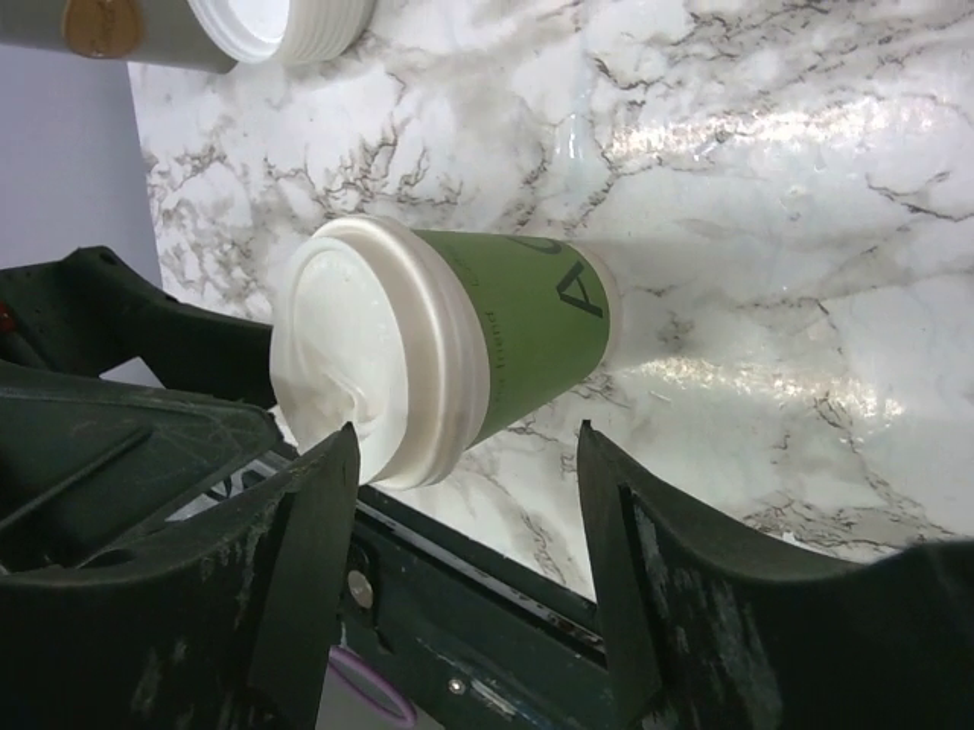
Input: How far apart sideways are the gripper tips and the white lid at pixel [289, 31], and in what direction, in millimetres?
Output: left by 89 millimetres
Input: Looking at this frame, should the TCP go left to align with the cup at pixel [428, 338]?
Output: yes
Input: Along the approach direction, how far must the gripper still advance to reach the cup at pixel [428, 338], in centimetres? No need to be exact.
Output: 3 centimetres
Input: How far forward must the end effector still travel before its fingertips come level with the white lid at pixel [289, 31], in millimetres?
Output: 228 millimetres
